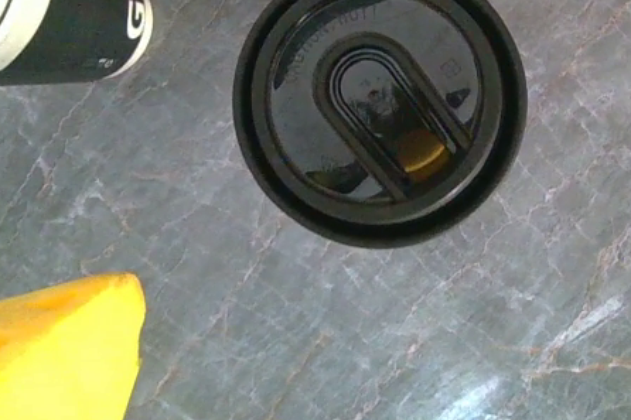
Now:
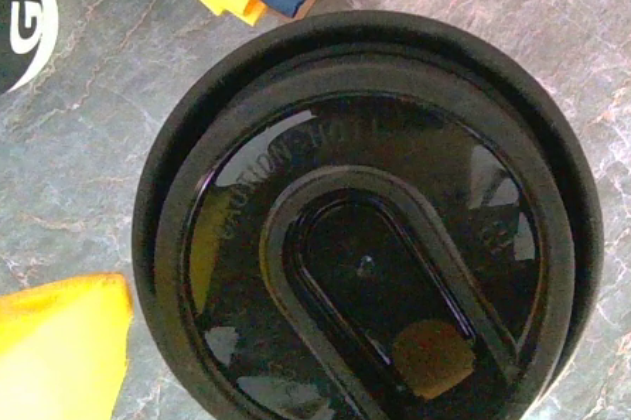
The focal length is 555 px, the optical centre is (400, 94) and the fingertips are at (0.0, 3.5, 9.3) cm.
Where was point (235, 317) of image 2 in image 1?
[302, 132]
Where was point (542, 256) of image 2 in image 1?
[480, 82]
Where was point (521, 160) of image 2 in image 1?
[464, 23]
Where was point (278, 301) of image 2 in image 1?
[328, 114]
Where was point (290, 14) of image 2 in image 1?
out of view
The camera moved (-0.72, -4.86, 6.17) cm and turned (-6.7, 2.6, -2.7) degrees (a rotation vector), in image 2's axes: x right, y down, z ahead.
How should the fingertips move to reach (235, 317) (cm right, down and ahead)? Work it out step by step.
Same point in image 1: (302, 132)
Lens distortion: small
Corrected for the turn = (302, 132) rotated by (6.7, -2.6, 2.7) degrees = (276, 62)
Shift in y = 62 - 317 = -255 px
Pixels from centre = 62 - 94 = -32 px
Depth = (focal length * move down - pixels from centre * move ahead) / shift = (555 * (-4.86) - (-32) * 6.17) / (-255) = (-2697.3 - (-197.44)) / (-255) = -2499.86 / (-255) = 9.8 cm
Right of the camera = (x - centre x) * depth / focal length = (235 - 400) * 9.8 / 555 = -2.9 cm
Down from the camera = (y - centre y) * depth / focal length = (317 - 94) * 9.8 / 555 = 3.9 cm
From the fingertips = (right, down, depth) - fingertips = (-2.9, 3.9, 9.8) - (0.0, 3.5, 9.3) = (-2.9, 0.4, 0.5) cm
Between the fingers? maybe
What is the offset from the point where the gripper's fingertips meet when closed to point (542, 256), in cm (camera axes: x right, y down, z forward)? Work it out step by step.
Same point in image 1: (480, 82)
Lens distortion: small
Corrected for the turn = (480, 82) rotated by (6.7, -2.6, 2.7) degrees = (457, 20)
Shift in y = 20 - 256 = -236 px
Pixels from centre = 20 - 94 = -74 px
Depth = (focal length * move down - pixels from centre * move ahead) / shift = (555 * (-4.86) - (-74) * 6.17) / (-236) = (-2697.3 - (-456.58)) / (-236) = -2240.72 / (-236) = 9.5 cm
Right of the camera = (x - centre x) * depth / focal length = (542 - 400) * 9.5 / 555 = 2.4 cm
Down from the camera = (y - centre y) * depth / focal length = (256 - 94) * 9.5 / 555 = 2.8 cm
From the fingertips = (right, down, depth) - fingertips = (2.4, 2.8, 9.5) - (0.0, 3.5, 9.3) = (2.4, -0.7, 0.2) cm
Between the fingers? maybe
